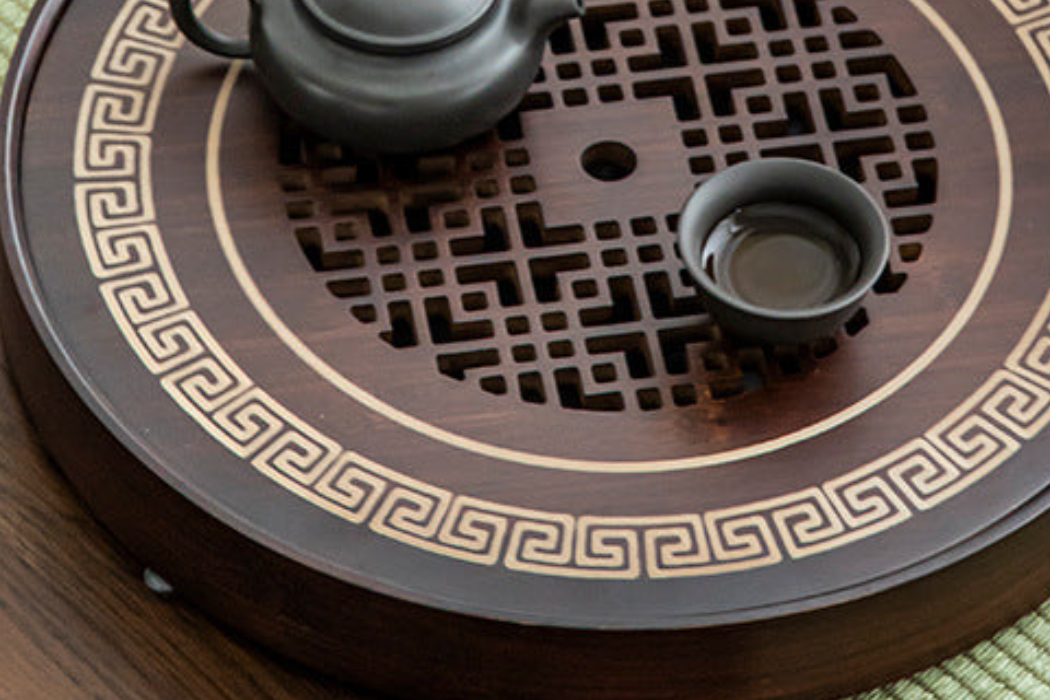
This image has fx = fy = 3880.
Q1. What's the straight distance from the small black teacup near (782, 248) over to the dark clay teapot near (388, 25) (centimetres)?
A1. 14.3

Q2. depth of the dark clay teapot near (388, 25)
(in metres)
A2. 1.219

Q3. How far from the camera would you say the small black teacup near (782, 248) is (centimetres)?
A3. 122.7

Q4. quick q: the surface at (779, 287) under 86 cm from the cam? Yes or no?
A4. no

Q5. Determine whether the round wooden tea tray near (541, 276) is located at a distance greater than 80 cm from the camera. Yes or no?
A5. yes

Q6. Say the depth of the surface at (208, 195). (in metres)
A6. 1.240

